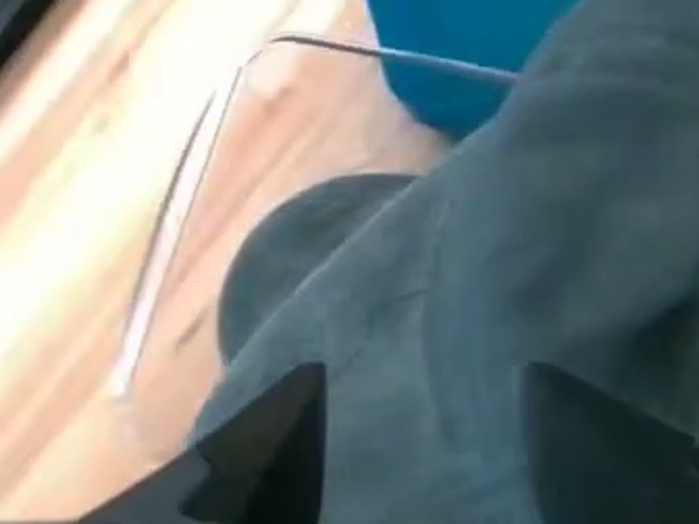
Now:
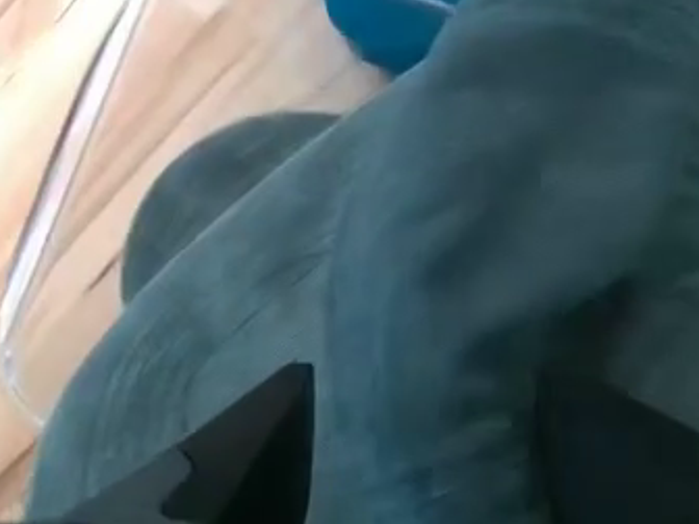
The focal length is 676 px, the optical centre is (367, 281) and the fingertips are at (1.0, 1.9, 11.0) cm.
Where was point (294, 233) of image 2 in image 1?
[389, 279]
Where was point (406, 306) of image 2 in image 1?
[498, 332]
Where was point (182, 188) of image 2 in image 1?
[267, 249]
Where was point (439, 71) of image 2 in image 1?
[511, 132]
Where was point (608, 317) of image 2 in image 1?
[672, 330]
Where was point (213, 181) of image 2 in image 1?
[296, 241]
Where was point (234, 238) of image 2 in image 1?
[332, 286]
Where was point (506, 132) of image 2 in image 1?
[571, 180]
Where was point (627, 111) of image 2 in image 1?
[674, 154]
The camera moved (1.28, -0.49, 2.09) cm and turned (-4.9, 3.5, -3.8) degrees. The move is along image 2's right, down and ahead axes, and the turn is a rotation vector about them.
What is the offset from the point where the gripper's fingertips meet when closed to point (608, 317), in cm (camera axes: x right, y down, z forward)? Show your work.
Same point in image 1: (672, 330)
Lens distortion: small
With the camera's turn undone = (672, 330) rotated by (4.9, -3.5, 3.8) degrees = (621, 290)
Shift in y = 290 - 317 = -27 px
Pixels from centre = 290 - 281 = 9 px
Depth = (focal length * move down - pixels from centre * move ahead) / shift = (676 * (-0.49) - 9 * 2.09) / (-27) = (-331.24 - 18.81) / (-27) = -350.05 / (-27) = 13.0 cm
Right of the camera = (x - centre x) * depth / focal length = (608 - 367) * 13.0 / 676 = 4.6 cm
Down from the camera = (y - centre y) * depth / focal length = (317 - 281) * 13.0 / 676 = 0.7 cm
Offset = (right, down, depth) - fingertips = (4.6, 0.7, 13.0) - (1.0, 1.9, 11.0) = (3.6, -1.2, 2.0) cm
Between the fingers? no
